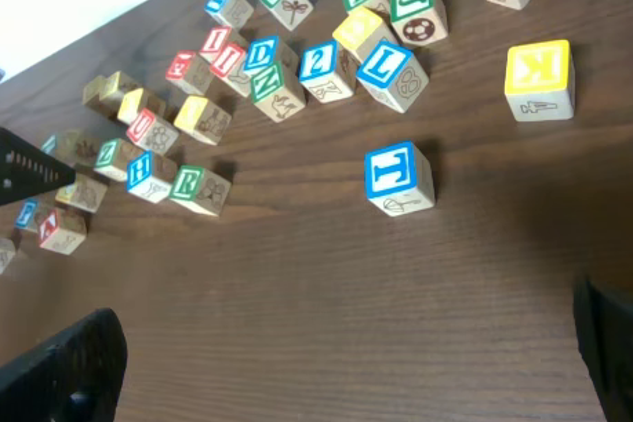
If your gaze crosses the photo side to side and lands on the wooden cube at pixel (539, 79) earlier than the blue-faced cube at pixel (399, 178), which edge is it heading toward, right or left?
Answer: left
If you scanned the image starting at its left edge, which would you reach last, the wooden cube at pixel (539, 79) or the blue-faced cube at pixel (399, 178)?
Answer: the wooden cube
